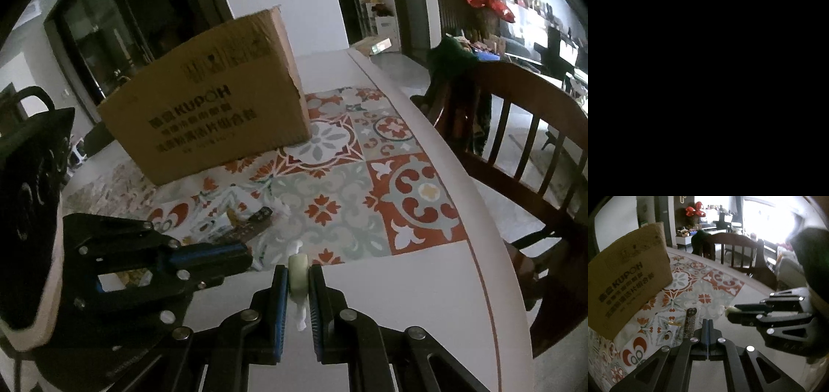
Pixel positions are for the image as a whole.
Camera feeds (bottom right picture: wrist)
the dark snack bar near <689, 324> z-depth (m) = 0.15
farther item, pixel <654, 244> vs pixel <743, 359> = pixel <654, 244>
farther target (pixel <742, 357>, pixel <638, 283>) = pixel <638, 283>
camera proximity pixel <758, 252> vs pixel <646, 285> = pixel <646, 285>
